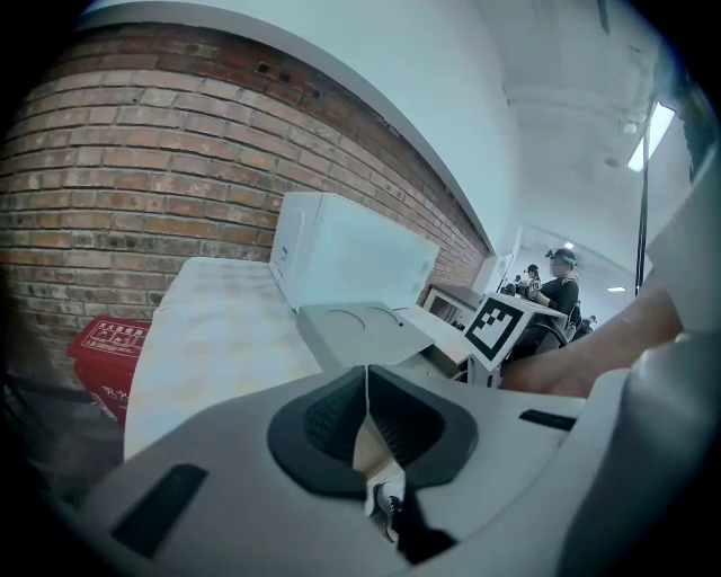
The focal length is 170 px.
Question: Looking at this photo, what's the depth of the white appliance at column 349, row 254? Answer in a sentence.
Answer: The distance between the lens and the white appliance at column 349, row 254 is 339mm.

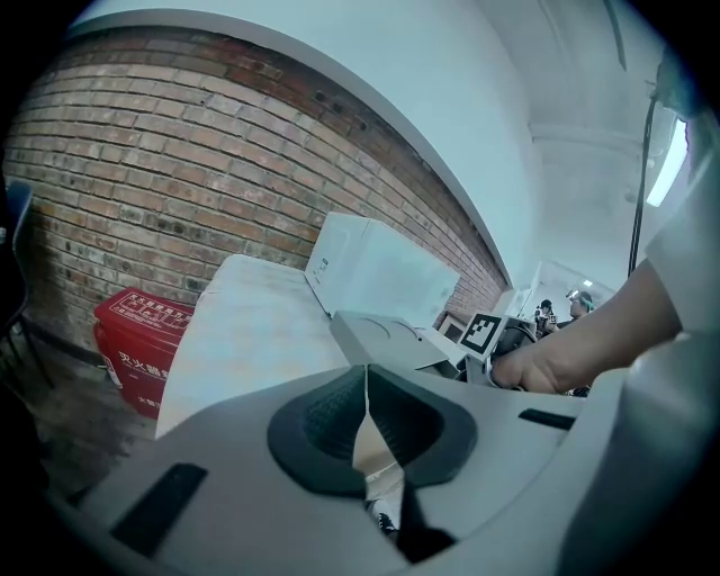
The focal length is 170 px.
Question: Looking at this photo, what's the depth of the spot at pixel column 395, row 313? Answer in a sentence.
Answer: The distance between the lens and the spot at pixel column 395, row 313 is 488mm.

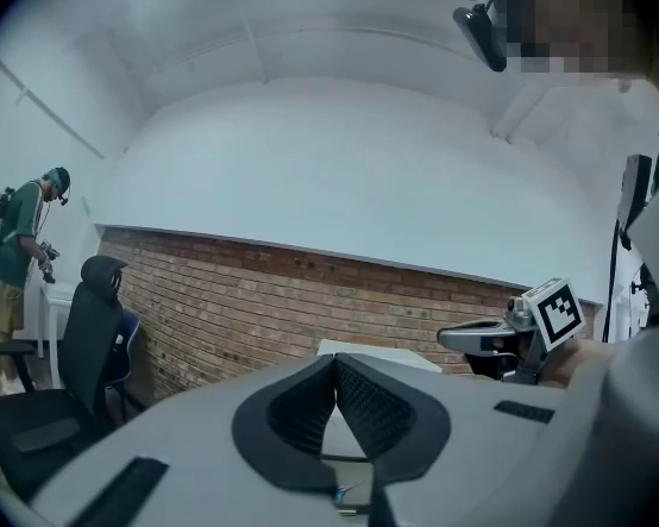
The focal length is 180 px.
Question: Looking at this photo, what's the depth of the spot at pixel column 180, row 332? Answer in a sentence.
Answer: The distance between the lens and the spot at pixel column 180, row 332 is 910mm.

